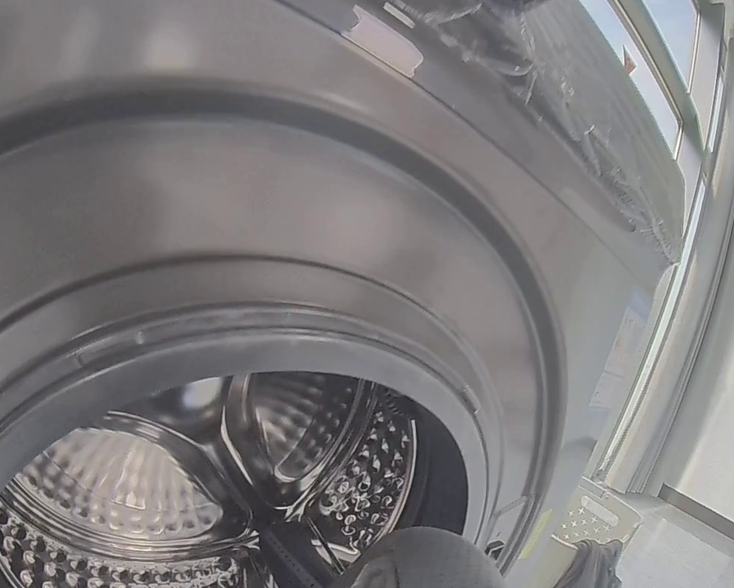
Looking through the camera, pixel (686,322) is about 170.5 centimetres away.
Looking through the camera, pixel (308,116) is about 12.3 centimetres away.
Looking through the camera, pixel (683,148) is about 168.2 centimetres away.
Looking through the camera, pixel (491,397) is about 21.5 centimetres away.
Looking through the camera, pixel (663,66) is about 143.2 centimetres away.
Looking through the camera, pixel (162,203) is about 11.1 centimetres away.
